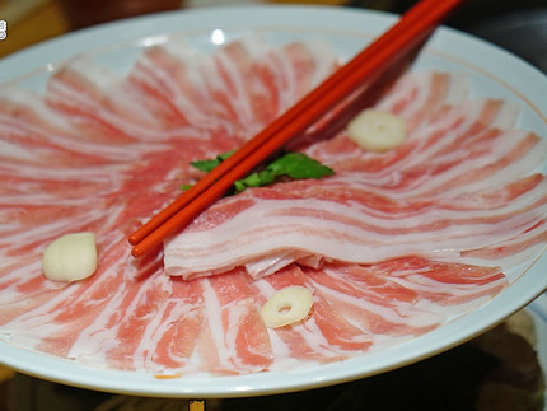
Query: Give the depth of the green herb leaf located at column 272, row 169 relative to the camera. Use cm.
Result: 40.0 cm
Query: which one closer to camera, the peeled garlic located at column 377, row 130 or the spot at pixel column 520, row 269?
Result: The spot at pixel column 520, row 269
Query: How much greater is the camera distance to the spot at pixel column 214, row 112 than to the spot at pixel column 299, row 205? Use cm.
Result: 8.1 cm
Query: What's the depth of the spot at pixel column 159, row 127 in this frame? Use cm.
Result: 45.3 cm
